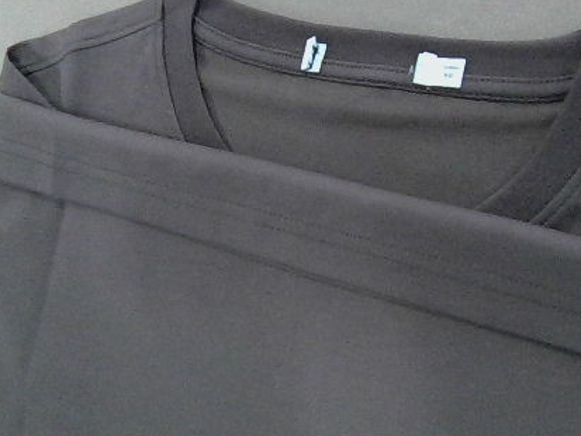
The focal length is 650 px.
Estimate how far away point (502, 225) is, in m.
0.254
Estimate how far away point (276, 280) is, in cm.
28.7
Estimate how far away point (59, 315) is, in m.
0.324
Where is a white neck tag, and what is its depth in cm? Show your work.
Position in the image: (435, 72)
Opposite edges: (414, 67), (463, 72)
Size in the image = √((463 - 414)² + (72 - 67)²) = 49 px
Physical size ≈ 2.0 cm
Depth = focal length × physical size / size in the image = 650 × 2.0 / 49 = 26.5 cm
